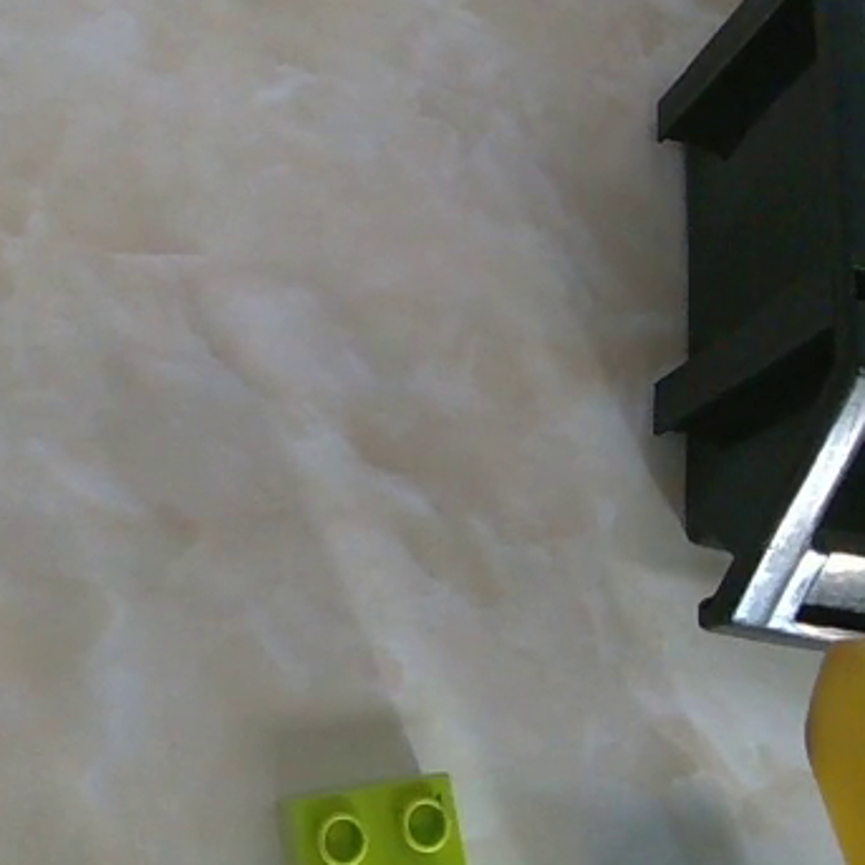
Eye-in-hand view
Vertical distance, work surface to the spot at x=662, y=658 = 0.0 cm
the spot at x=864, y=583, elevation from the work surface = 4.0 cm
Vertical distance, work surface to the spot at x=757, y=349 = 4.9 cm
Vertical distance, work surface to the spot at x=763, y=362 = 5.1 cm
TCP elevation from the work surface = 12.3 cm
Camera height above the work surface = 22.1 cm
